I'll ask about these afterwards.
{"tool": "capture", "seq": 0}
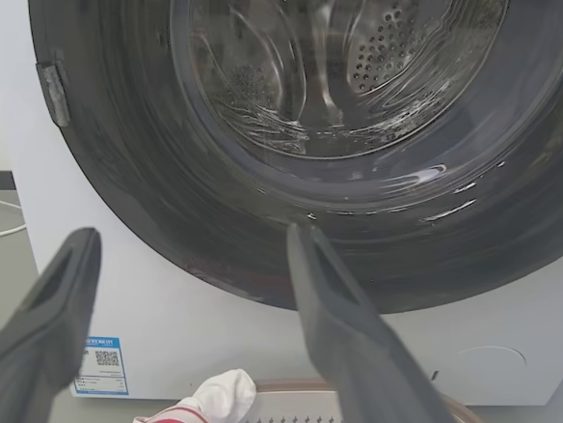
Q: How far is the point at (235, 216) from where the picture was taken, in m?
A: 0.414 metres
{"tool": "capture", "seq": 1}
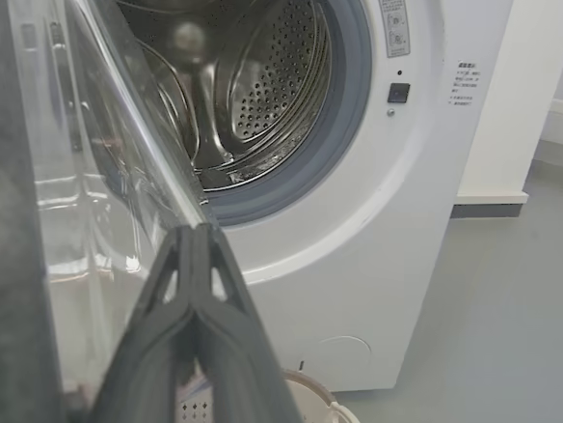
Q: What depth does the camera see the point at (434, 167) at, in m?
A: 0.584 metres
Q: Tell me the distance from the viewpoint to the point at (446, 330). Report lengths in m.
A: 0.952 metres
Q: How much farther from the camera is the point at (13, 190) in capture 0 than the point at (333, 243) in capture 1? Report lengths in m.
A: 0.438 metres
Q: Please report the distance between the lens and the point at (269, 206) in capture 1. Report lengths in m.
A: 0.579 metres
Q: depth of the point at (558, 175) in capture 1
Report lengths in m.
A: 1.698 metres
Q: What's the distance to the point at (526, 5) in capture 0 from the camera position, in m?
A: 0.392 metres
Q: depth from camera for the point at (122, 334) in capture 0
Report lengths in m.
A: 0.520 metres
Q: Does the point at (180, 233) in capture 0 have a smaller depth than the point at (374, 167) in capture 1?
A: yes
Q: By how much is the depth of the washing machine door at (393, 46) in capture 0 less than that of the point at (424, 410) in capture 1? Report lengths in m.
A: 0.347 metres
